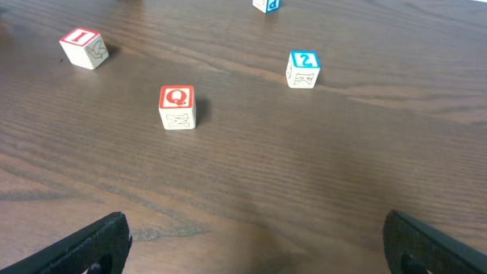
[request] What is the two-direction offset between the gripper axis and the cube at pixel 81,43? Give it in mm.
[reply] left: 184 millimeters, then up: 46 millimeters
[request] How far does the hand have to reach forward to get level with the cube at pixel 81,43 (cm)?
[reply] 22 centimeters
